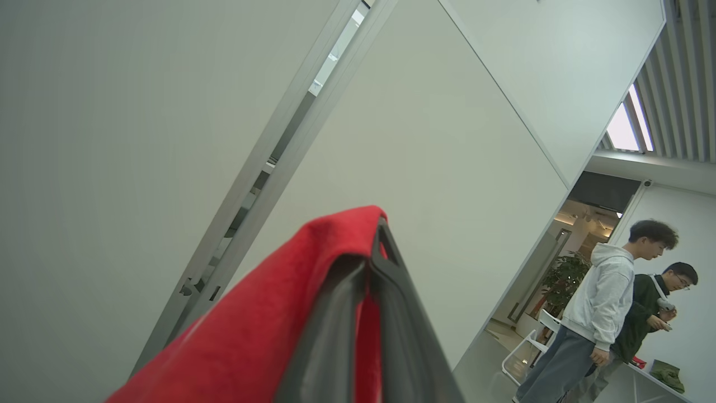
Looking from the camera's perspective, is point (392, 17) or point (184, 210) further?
point (392, 17)

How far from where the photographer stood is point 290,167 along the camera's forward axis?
0.536 metres

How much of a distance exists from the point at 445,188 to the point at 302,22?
517 millimetres

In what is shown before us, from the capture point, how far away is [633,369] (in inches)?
89.76

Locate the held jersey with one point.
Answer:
(263, 318)

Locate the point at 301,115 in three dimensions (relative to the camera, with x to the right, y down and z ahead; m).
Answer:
(-0.107, -0.161, 0.517)

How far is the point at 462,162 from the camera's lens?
0.745 meters

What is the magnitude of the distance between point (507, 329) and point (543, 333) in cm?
162.8

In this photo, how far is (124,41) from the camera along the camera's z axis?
0.369 metres

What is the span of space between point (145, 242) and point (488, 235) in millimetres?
908

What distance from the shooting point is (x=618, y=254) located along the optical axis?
1.696m

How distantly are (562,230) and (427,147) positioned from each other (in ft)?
13.969

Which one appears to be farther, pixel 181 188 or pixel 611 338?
pixel 611 338

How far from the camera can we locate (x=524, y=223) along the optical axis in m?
0.983

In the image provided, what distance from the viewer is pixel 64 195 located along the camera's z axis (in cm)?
39.5

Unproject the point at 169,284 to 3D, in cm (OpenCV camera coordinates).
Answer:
(-35.6, 15.9, 50.8)

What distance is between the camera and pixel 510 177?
34.32 inches

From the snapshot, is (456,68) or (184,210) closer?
(184,210)
